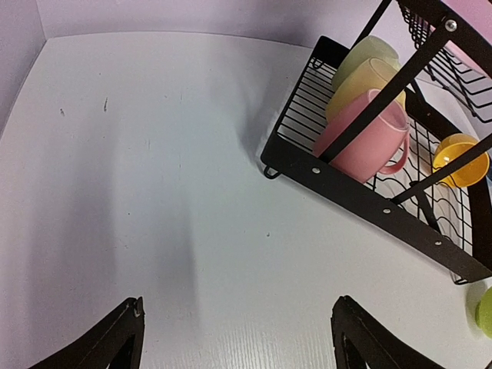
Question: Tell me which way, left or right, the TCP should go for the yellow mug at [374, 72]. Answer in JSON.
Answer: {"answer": "right"}

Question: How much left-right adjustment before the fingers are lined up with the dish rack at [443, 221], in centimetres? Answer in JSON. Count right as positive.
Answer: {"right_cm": 33.3}

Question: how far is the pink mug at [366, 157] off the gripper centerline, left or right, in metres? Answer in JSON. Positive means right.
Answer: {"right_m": 0.129}

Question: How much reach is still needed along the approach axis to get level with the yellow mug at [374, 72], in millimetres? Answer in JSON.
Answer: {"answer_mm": 230}

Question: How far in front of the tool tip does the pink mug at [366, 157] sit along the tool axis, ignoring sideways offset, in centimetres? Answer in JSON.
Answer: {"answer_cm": 16.9}

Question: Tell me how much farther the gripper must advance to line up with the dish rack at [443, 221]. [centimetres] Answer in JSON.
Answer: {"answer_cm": 21.3}

